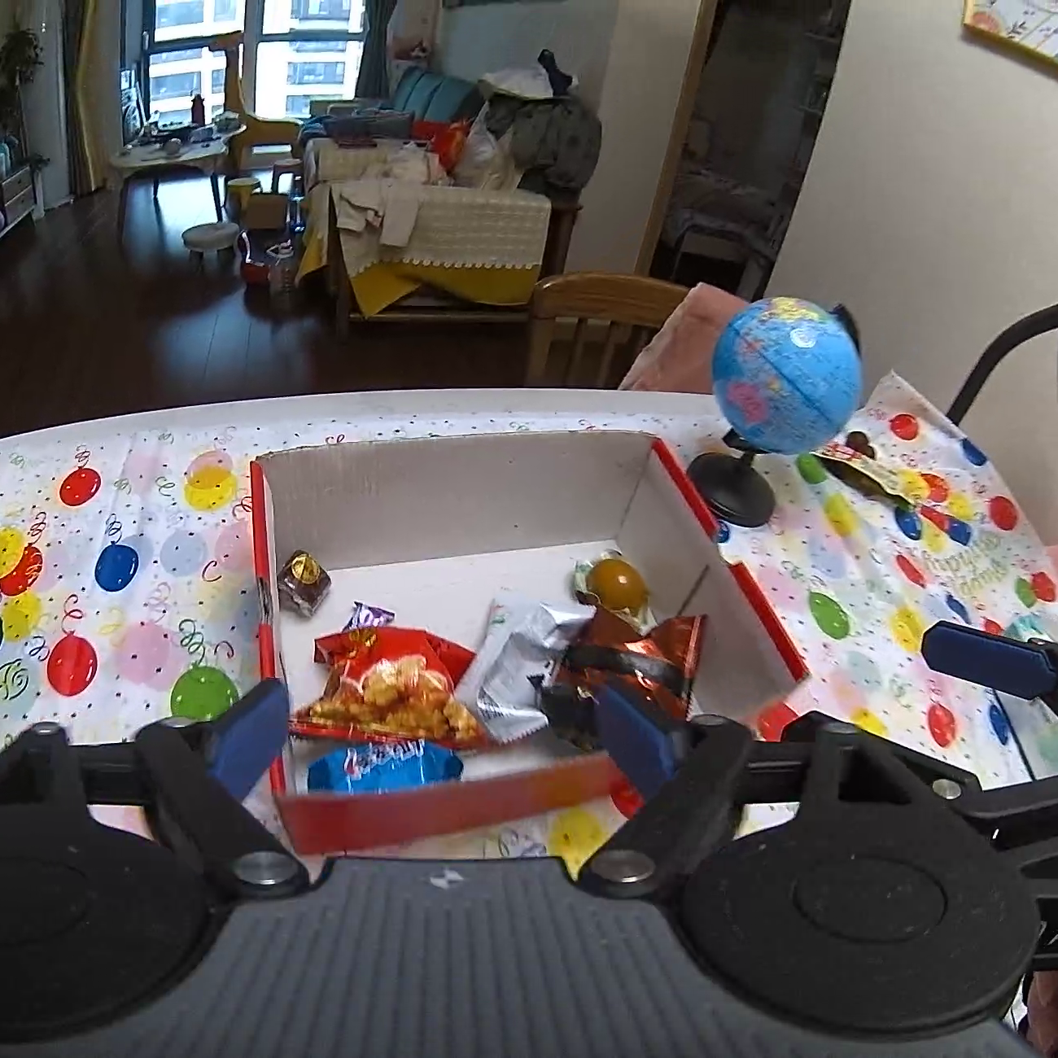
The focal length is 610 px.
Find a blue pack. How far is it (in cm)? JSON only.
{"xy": [382, 765], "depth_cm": 27.9}
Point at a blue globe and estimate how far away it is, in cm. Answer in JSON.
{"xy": [785, 386], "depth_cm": 40.1}
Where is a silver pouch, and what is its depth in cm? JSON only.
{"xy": [525, 659], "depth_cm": 34.2}
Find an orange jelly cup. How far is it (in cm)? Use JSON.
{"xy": [616, 580], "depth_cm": 41.1}
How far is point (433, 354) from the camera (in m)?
2.03
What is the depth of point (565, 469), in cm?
41.2
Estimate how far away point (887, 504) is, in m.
0.56
